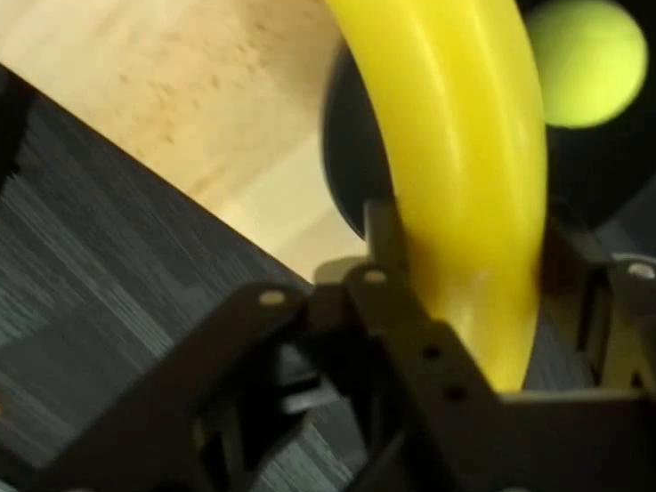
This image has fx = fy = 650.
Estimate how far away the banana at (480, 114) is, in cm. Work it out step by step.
Actual span ~ 3.6 cm
Opposite edges: (385, 150), (540, 92)
Span in the image = sqrt((540 - 385)**2 + (150 - 92)**2) = 165 px
Distance from the camera = focal length * actual span / span in the image = 650 * 3.6 / 165 = 14.2 cm
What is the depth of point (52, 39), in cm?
27.4
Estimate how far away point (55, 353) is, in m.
1.412
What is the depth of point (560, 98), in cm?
25.2
